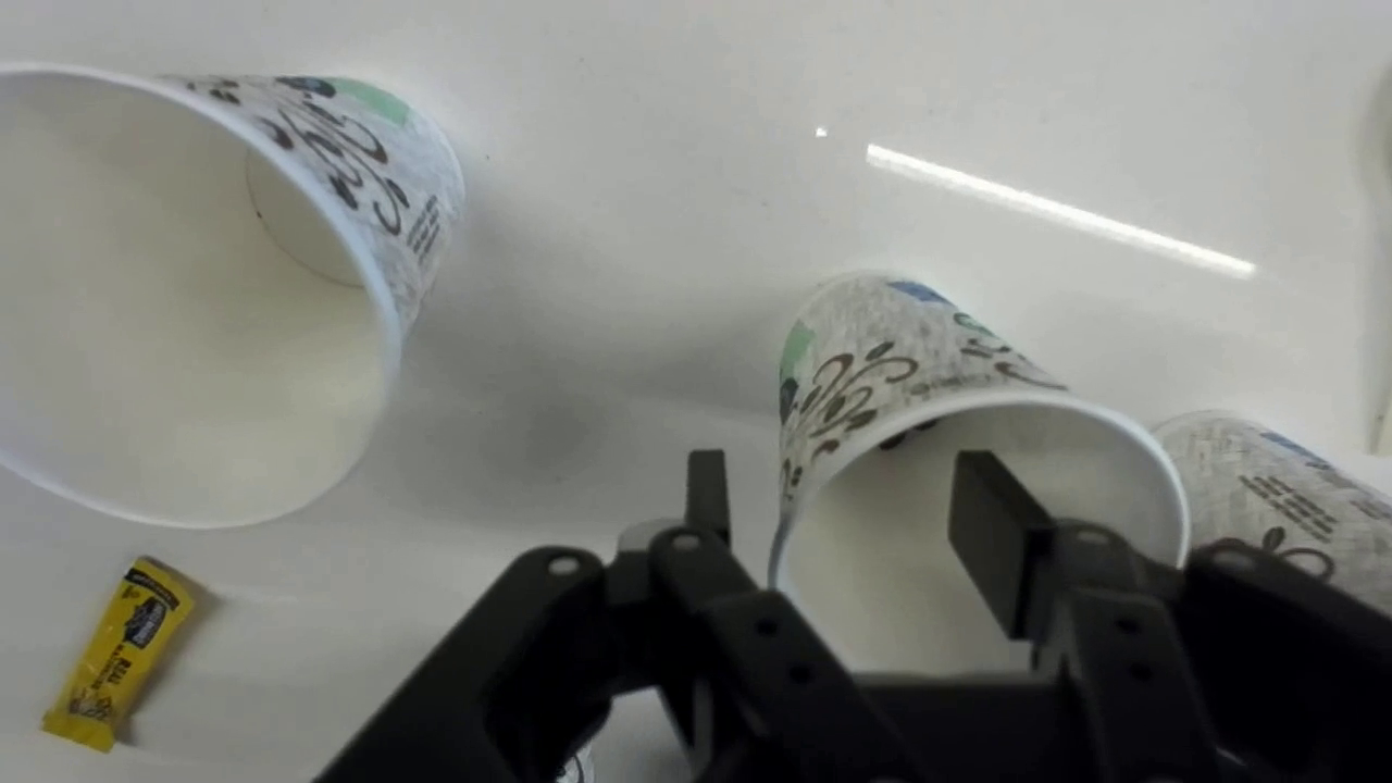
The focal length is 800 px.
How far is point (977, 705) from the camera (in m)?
0.092
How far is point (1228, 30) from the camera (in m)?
0.226
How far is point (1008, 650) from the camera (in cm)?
19.7
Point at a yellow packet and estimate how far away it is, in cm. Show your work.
Pixel: (152, 601)
Edge pixels: (90, 641), (148, 674)
Apparent size = √((148 − 90)² + (674 − 641)²) = 67 px
Actual size ≈ 2.5 cm
Distance from the camera = focal length × actual size / apparent size = 800 × 2.5 / 67 = 29.9 cm
